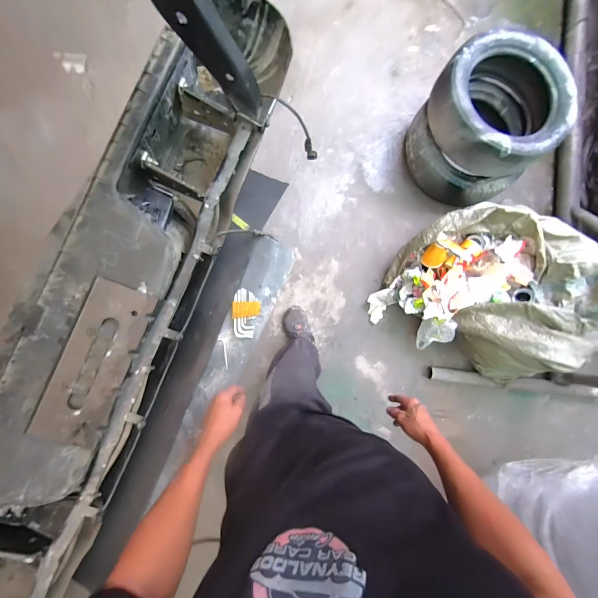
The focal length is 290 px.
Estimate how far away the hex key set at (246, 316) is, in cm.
72.4
